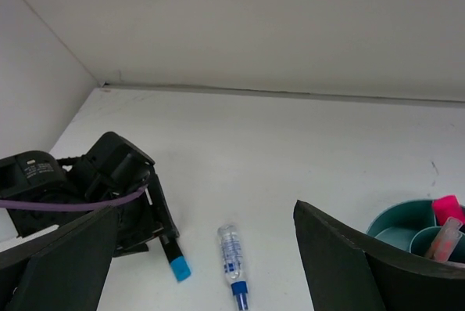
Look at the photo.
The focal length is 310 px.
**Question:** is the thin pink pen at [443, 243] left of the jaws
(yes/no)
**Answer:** No.

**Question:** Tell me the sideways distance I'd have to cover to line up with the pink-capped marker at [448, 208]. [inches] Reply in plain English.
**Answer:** The left/right displacement of the pink-capped marker at [448, 208] relative to the tool tip is 10.2 inches to the right.

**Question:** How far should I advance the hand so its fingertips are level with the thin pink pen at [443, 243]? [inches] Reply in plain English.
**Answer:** Depth-wise, along the approach, the thin pink pen at [443, 243] lies in front of the fingers by 2.3 inches.

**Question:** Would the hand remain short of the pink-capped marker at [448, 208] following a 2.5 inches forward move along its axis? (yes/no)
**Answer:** Yes.

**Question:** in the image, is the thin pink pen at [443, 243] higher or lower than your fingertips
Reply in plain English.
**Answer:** The thin pink pen at [443, 243] is lower in the image.

